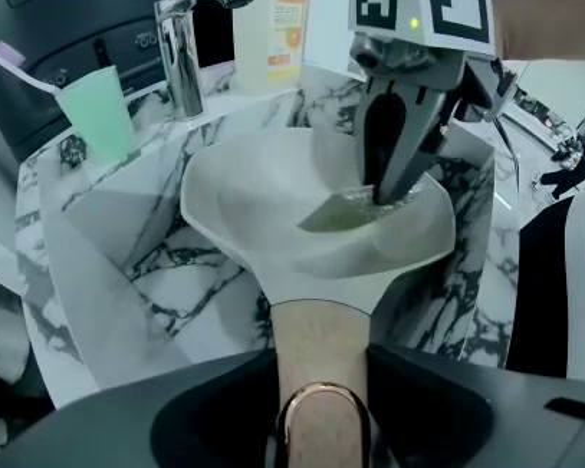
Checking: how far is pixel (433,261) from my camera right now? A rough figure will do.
The camera is 15 centimetres from pixel (433,261).
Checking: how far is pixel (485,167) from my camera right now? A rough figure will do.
The camera is 21 centimetres from pixel (485,167).
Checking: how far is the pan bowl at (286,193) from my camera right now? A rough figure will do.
The camera is 35 centimetres from the pan bowl at (286,193).
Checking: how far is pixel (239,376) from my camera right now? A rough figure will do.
The camera is 6 centimetres from pixel (239,376).
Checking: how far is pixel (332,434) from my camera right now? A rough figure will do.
The camera is 6 centimetres from pixel (332,434).
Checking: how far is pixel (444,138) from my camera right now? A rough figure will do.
The camera is 13 centimetres from pixel (444,138).
